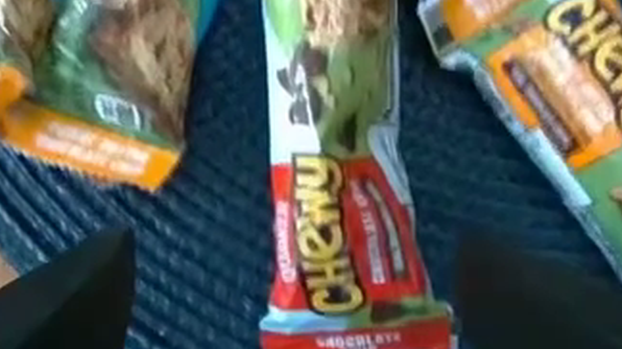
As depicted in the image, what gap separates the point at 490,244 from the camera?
9.9 cm

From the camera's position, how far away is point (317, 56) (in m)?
0.124

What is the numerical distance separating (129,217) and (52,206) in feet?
0.060

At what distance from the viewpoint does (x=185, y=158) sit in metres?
0.142

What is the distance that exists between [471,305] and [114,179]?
7.2 centimetres

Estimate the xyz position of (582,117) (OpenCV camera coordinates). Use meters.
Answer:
(0.054, -0.012, 0.130)

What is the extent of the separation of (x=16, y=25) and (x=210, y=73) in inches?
1.72

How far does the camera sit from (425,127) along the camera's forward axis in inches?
5.69

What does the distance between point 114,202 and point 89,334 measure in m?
0.065

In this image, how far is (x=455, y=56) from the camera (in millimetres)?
137

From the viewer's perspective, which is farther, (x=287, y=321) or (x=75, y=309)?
(x=287, y=321)

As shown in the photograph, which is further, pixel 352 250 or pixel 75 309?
pixel 352 250

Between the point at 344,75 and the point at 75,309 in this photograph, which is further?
the point at 344,75

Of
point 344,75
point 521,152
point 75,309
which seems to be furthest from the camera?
point 521,152

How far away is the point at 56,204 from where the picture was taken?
5.52 inches

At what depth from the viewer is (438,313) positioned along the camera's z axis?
0.131m

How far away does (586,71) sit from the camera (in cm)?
13.1

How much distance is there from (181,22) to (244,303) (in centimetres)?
6.3

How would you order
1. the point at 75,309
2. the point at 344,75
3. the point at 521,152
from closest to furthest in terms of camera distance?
the point at 75,309 < the point at 344,75 < the point at 521,152

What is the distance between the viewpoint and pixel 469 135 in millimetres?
145

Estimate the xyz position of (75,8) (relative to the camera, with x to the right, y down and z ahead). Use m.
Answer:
(-0.051, -0.036, 0.128)

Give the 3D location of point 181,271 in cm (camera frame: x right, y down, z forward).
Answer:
(-2.9, 2.2, 14.0)
